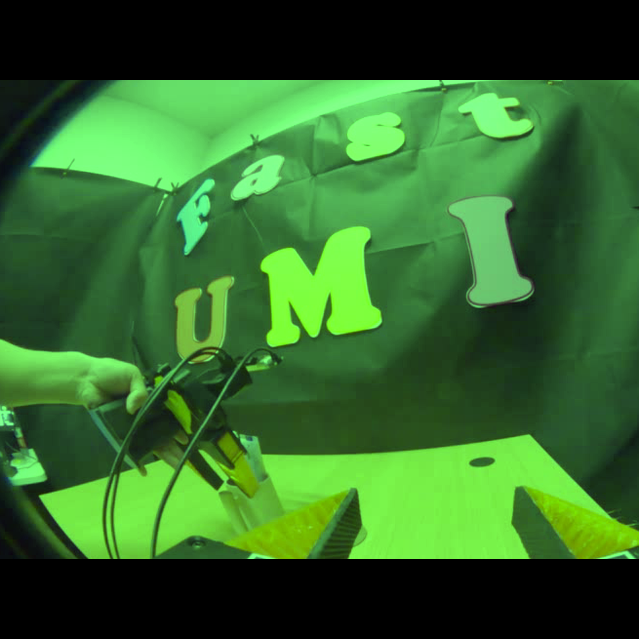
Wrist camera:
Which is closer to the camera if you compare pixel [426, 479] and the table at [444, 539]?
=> In the depth comparison of pixel [426, 479] and the table at [444, 539], the closer one is the table at [444, 539].
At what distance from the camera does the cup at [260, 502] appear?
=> The distance from the camera to the cup at [260, 502] is 37.7 centimetres.
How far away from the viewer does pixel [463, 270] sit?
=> Seen from the camera, pixel [463, 270] lies at a depth of 66.4 centimetres.
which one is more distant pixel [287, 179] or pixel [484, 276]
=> Between pixel [484, 276] and pixel [287, 179], the one that lies farther from the camera is pixel [287, 179].
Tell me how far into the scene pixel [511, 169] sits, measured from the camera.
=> Relative to the camera, pixel [511, 169] sits at a depth of 63.8 centimetres.
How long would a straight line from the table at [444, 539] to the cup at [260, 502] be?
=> distance from the table at [444, 539] to the cup at [260, 502] is roughly 26.1 centimetres
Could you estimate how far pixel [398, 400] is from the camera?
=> Pixel [398, 400] lies at roughly 72.2 centimetres from the camera.
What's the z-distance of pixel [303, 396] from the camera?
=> Pixel [303, 396] is at a depth of 83.5 centimetres.
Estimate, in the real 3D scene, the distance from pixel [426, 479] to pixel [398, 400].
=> From pixel [426, 479] to pixel [398, 400] it is 25.1 centimetres.
